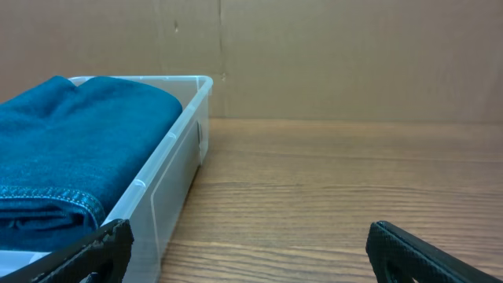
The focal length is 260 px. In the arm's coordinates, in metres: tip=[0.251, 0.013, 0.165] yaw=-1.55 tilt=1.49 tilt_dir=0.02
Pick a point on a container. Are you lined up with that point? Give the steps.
Container: pixel (149, 204)
Going straight down, the gripper lands: below the image
Error right in the image ≈ -0.086 m
Error up in the image ≈ 0.097 m
Image right, in the arm's axes = (cos(yaw), sin(yaw)) = (cos(-1.55), sin(-1.55)) = (0.021, -1.000)
Image up, in the arm's axes = (-sin(yaw), cos(yaw)) = (1.000, 0.021)
Move = error right × image right + error up × image up = -0.086 × (0.021, -1.000) + 0.097 × (1.000, 0.021) = (0.095, 0.088) m
Goal = tip + move = (0.251, 0.013) + (0.095, 0.088) = (0.346, 0.101) m
Length of the move = √(0.095² + 0.088²) = 0.129 m
Lined up (within 0.02 m)? 0.129 ≥ 0.02, so no
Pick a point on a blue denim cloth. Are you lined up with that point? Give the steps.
Blue denim cloth: pixel (82, 132)
Going straight down, the gripper lands: below the image
Error right in the image ≈ -0.192 m
Error up in the image ≈ 0.192 m
Image right, in the arm's axes = (cos(yaw), sin(yaw)) = (cos(-1.55), sin(-1.55)) = (0.021, -1.000)
Image up, in the arm's axes = (-sin(yaw), cos(yaw)) = (1.000, 0.021)
Move = error right × image right + error up × image up = -0.192 × (0.021, -1.000) + 0.192 × (1.000, 0.021) = (0.188, 0.196) m
Goal = tip + move = (0.251, 0.013) + (0.188, 0.196) = (0.439, 0.209) m
Length of the move = √(0.188² + 0.196²) = 0.272 m
Lined up (within 0.02 m)? 0.272 ≥ 0.02, so no
